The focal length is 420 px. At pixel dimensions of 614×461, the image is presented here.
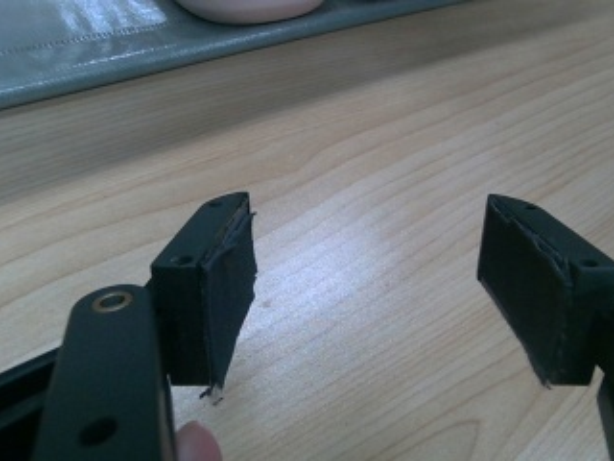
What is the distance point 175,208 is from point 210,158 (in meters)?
0.028

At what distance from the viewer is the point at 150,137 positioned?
0.182 meters

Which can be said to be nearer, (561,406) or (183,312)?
(183,312)

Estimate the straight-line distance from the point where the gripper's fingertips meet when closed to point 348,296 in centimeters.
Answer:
6.0

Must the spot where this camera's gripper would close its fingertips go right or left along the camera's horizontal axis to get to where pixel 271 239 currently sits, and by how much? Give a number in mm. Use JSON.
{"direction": "left", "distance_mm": 27}

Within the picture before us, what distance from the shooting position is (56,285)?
0.479 ft

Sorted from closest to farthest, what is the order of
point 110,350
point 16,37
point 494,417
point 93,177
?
point 110,350 → point 494,417 → point 93,177 → point 16,37

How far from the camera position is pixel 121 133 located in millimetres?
180

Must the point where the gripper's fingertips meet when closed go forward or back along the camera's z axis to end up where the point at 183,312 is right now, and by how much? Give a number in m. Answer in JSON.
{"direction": "back", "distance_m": 0.030}

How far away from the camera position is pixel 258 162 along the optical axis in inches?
7.24

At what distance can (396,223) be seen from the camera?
179 millimetres

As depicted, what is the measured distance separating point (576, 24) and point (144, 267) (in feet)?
1.111

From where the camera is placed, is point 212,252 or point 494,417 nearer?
point 212,252

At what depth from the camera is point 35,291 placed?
0.472 feet

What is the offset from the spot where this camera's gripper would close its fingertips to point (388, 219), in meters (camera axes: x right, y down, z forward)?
(0.022, 0.000, 0.073)

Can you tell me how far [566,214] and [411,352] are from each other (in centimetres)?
11.6

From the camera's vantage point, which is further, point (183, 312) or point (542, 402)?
point (542, 402)

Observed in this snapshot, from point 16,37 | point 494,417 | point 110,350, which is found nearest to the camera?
point 110,350

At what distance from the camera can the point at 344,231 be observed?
173 mm

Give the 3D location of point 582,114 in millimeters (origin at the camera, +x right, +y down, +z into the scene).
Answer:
(169, -71, 241)

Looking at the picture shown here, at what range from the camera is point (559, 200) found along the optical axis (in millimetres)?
202

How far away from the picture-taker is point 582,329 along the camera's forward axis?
7.3 centimetres

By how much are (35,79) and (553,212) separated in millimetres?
242

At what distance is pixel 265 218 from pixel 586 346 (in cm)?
12.2

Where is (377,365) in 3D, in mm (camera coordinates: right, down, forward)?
(25, 49, 148)

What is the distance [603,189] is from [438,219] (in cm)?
10.6

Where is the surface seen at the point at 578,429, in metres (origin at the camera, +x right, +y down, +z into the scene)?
(0.101, 0.074, 0.146)
